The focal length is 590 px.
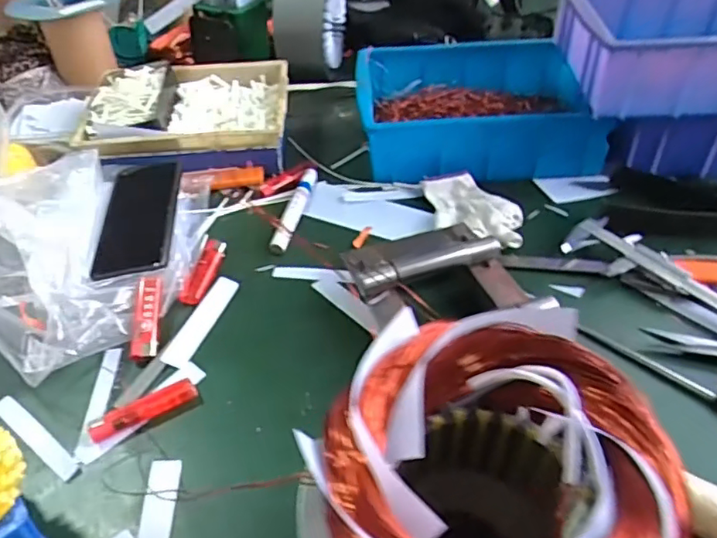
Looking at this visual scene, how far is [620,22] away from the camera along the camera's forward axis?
2.418 feet

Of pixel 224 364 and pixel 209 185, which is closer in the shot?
pixel 224 364

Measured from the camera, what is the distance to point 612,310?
1.797 feet

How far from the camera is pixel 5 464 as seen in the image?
0.370 meters

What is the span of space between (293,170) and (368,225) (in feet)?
0.482

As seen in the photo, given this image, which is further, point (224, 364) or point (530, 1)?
point (530, 1)

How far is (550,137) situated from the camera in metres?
0.665

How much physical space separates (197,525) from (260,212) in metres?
0.356

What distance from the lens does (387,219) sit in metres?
0.650

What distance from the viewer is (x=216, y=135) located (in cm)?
69.7

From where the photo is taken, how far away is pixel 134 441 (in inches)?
17.98

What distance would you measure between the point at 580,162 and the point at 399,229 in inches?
9.52

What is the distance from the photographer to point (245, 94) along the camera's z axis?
0.795 metres

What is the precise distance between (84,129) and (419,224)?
16.31 inches

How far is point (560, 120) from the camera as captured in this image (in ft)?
2.120

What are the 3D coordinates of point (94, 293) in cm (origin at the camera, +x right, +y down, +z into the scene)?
(-24.3, 2.2, 54.4)

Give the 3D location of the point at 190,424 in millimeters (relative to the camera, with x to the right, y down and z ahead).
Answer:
(-133, 123, 467)

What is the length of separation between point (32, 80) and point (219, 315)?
1.844 feet

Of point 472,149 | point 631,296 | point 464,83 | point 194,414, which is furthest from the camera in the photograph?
point 464,83

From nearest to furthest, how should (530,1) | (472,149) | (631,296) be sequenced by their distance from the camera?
1. (631,296)
2. (472,149)
3. (530,1)

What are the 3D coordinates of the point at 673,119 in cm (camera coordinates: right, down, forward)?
(33.5, -15.9, 62.8)

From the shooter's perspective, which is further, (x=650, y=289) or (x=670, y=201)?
(x=670, y=201)

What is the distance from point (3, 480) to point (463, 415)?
0.945 feet
